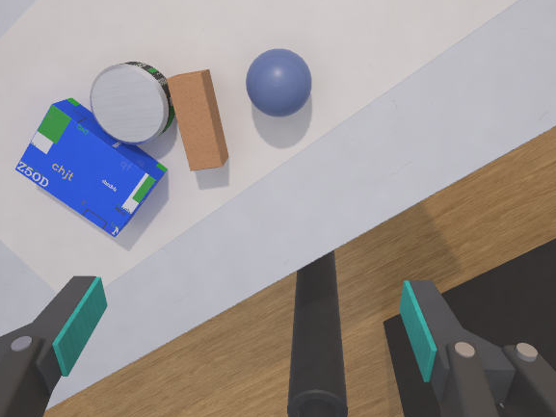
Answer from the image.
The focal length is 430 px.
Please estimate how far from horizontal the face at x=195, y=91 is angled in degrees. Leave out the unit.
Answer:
0
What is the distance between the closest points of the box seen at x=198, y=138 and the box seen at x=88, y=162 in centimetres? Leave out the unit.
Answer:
4
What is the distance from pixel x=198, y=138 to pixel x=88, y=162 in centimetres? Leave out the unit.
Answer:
13
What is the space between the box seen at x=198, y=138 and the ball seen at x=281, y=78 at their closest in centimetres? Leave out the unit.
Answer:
4
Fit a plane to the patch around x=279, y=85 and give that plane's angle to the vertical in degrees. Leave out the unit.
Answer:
82
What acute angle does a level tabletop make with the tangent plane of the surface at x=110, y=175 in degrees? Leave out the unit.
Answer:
0
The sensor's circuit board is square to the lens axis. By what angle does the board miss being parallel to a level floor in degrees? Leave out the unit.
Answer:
25
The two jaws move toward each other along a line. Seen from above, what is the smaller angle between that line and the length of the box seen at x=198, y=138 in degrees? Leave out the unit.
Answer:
80
